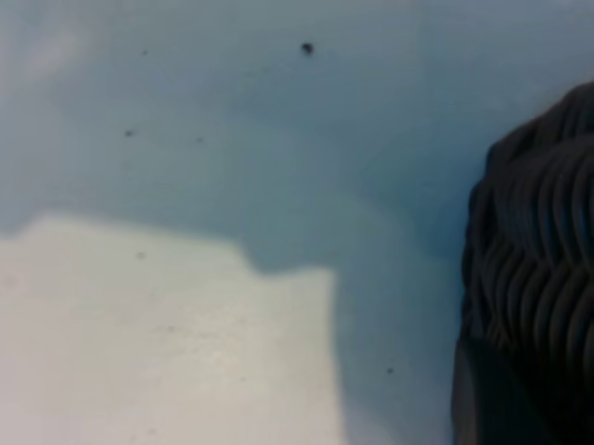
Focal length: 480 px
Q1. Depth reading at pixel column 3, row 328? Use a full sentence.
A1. The depth at pixel column 3, row 328 is 137 millimetres.

